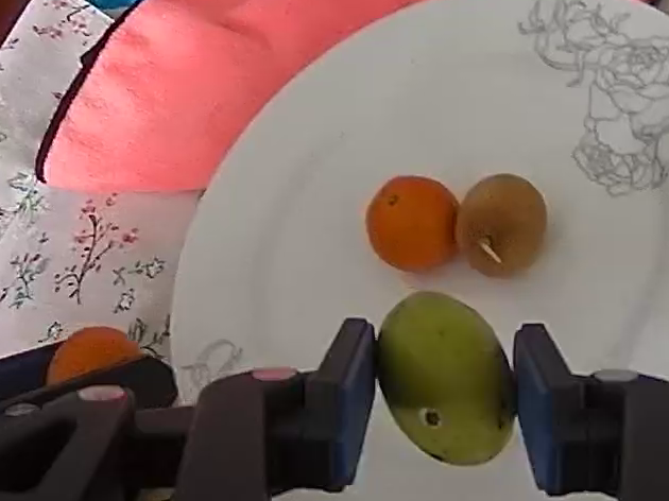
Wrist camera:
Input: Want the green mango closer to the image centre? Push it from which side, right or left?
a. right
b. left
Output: a.
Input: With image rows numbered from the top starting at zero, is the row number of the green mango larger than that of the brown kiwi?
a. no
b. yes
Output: b.
